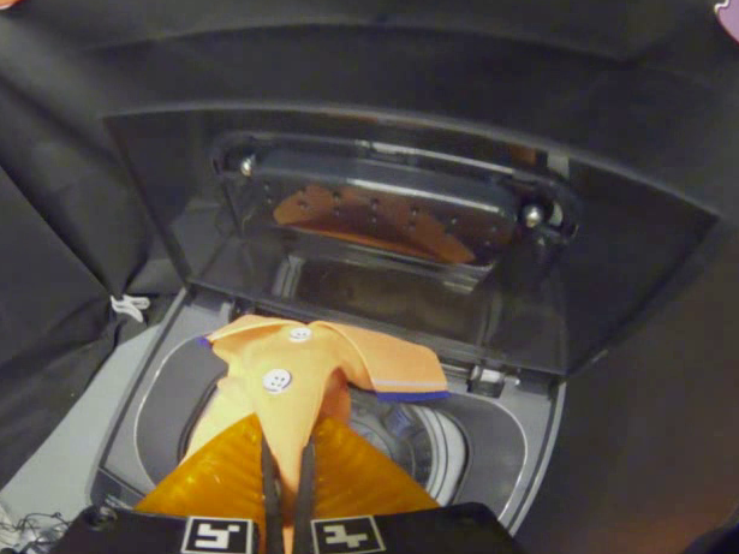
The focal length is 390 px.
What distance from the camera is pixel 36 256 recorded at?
694 millimetres

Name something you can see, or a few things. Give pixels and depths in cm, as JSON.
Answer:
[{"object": "washing machine lid", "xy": [400, 216], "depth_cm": 19.8}, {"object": "orange shirt", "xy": [298, 374], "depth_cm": 14.3}]

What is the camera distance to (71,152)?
0.594 m

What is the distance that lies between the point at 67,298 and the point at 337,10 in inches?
41.45

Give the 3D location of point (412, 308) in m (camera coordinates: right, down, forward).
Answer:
(0.031, 0.025, 0.275)

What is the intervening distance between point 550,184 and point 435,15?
32.9cm

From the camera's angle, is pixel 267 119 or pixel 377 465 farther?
pixel 267 119

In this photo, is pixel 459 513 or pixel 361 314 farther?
pixel 361 314

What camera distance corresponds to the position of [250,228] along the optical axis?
9.74 inches

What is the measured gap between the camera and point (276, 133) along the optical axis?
183 millimetres

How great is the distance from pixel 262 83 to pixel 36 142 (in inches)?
22.01

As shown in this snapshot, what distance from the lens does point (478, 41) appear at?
0.361 metres

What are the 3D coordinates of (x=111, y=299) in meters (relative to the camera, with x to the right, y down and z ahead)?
(-0.769, 0.090, 0.979)

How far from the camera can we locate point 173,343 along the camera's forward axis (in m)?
0.326

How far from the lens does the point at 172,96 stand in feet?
1.563

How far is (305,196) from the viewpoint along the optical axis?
7.99 inches

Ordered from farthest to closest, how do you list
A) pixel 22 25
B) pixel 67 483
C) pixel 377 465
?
pixel 67 483, pixel 22 25, pixel 377 465

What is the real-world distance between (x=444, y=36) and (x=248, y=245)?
36.1 cm
